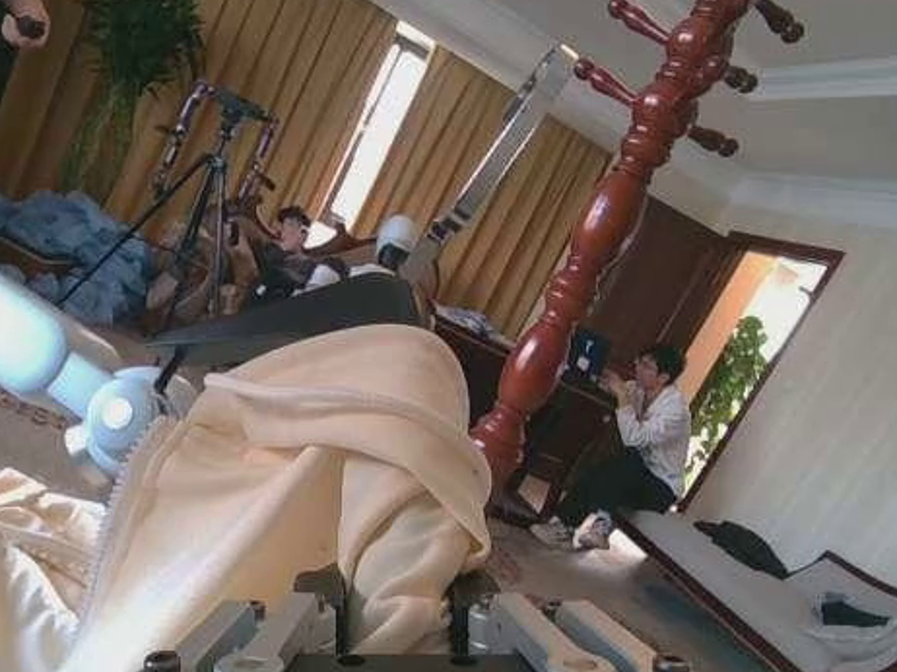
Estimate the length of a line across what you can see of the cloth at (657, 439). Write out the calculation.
Physical size: about 35.5 cm
Opposite edges: (622, 438), (688, 441)
Size in the image = sqrt((688 - 622)^2 + (441 - 438)^2) = 66 px
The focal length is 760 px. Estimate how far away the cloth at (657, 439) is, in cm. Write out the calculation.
Depth = focal length * physical size / size in the image = 760 * 35.5 / 66 = 408.8 cm
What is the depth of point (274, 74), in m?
4.833
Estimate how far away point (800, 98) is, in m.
3.650
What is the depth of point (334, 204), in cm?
532.0
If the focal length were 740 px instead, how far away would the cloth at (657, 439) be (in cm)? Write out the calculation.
Depth = focal length * physical size / size in the image = 740 * 35.5 / 66 = 398.0 cm
